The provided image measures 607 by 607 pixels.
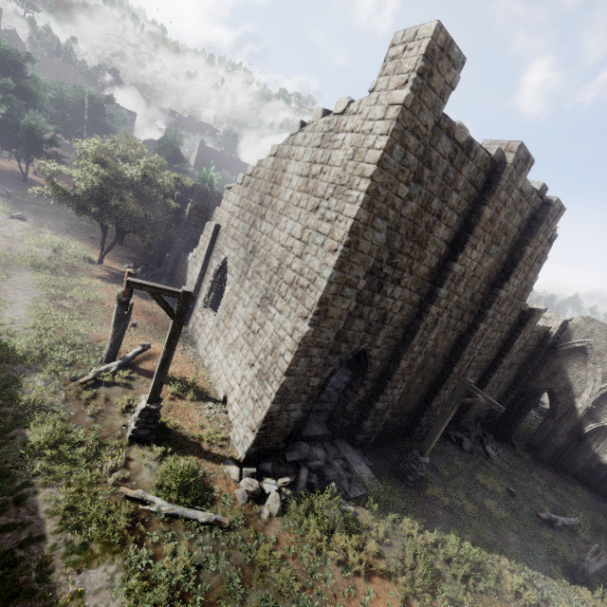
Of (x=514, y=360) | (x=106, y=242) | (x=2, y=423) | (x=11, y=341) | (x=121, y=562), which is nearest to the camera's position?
(x=121, y=562)

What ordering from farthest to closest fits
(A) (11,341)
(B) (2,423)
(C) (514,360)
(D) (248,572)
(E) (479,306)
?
(C) (514,360)
(E) (479,306)
(A) (11,341)
(B) (2,423)
(D) (248,572)

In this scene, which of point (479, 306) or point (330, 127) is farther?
point (479, 306)

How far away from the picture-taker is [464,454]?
16.5 metres

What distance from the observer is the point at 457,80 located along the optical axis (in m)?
7.17

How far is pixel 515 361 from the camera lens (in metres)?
19.1

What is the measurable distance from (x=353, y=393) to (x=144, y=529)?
7.55 m

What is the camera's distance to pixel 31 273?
14828 millimetres

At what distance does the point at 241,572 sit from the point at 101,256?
20339 mm

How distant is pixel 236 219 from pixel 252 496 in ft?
35.8

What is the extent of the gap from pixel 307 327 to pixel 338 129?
5.92 m

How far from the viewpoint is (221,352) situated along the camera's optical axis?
12.9 meters

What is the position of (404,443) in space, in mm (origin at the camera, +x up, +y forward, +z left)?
(-6716, 14570, -4849)

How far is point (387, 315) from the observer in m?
10.5

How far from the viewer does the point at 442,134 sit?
8.20m

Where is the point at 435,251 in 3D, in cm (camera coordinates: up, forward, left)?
(174, 1023, -446)

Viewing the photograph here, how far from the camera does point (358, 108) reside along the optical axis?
8.35 m

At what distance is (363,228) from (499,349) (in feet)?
45.8

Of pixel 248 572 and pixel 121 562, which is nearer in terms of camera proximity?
pixel 121 562

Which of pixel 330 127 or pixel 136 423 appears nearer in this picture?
pixel 136 423

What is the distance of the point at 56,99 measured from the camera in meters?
46.3

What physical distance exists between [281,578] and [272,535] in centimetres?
105

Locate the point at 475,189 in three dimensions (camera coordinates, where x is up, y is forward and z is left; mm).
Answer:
(3698, 9820, -5570)
